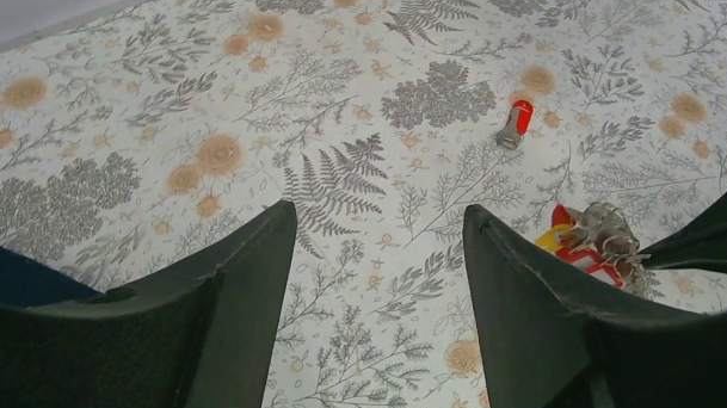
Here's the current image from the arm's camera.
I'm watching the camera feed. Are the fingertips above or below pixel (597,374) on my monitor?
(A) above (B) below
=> A
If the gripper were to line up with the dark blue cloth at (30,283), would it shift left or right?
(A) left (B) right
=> A
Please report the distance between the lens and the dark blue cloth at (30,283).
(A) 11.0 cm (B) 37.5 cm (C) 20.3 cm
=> B
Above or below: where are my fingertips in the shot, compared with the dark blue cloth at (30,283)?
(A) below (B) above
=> B
